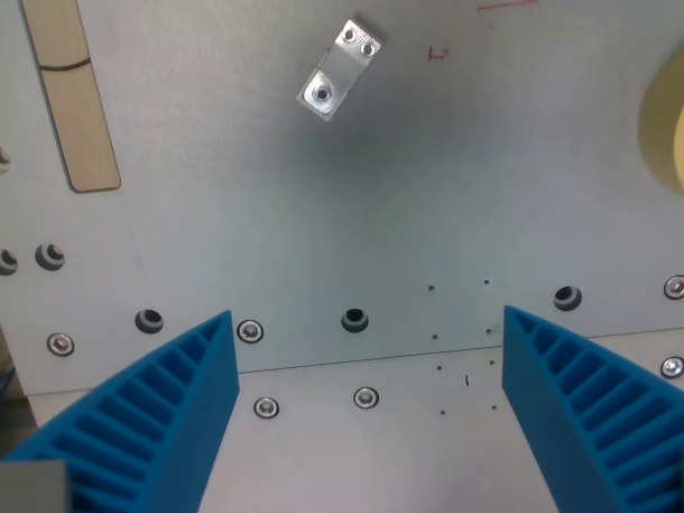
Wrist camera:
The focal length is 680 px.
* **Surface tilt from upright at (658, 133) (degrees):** 0°
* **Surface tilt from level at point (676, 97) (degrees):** 89°
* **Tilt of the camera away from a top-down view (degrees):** 22°
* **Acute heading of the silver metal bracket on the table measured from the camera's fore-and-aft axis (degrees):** 35°
